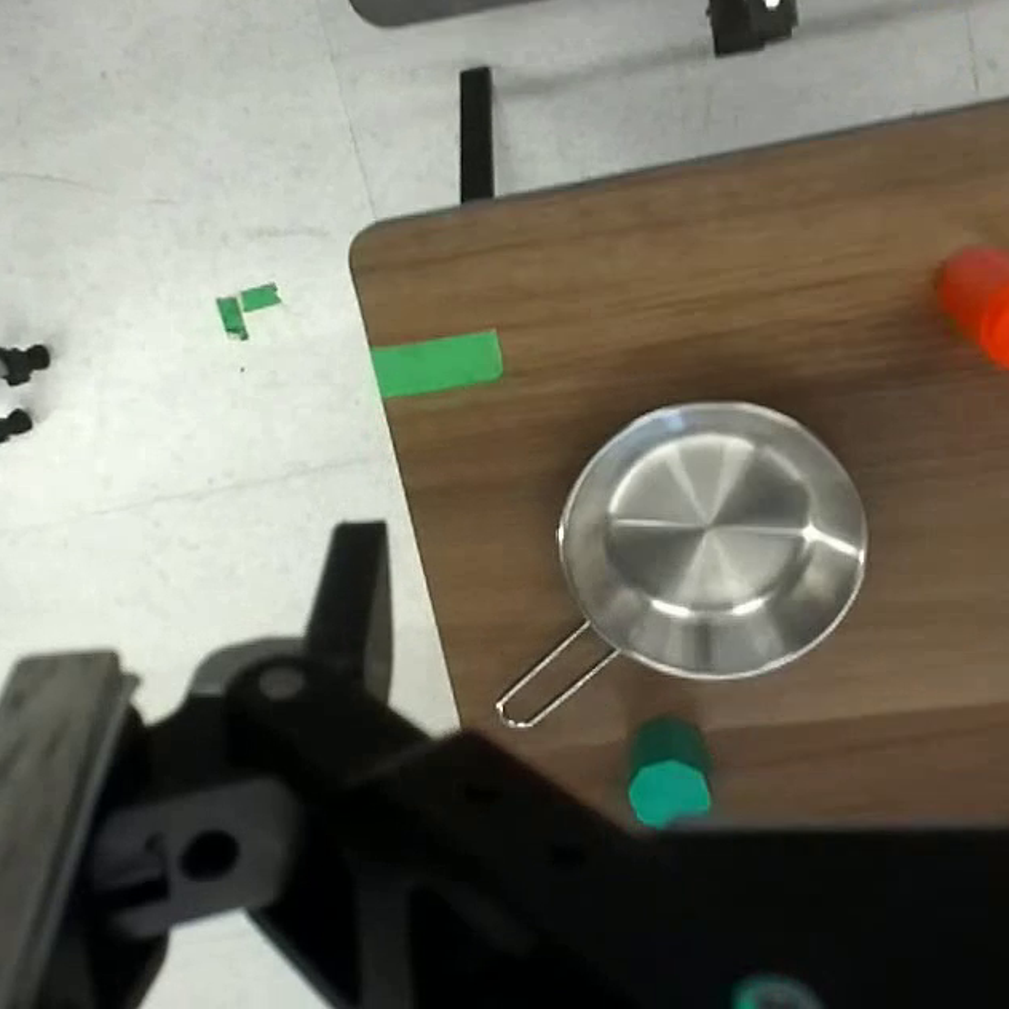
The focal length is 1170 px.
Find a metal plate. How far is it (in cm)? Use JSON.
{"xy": [712, 524], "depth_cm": 55.9}
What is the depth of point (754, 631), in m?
0.566
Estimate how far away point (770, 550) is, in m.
0.560
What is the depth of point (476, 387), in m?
0.554
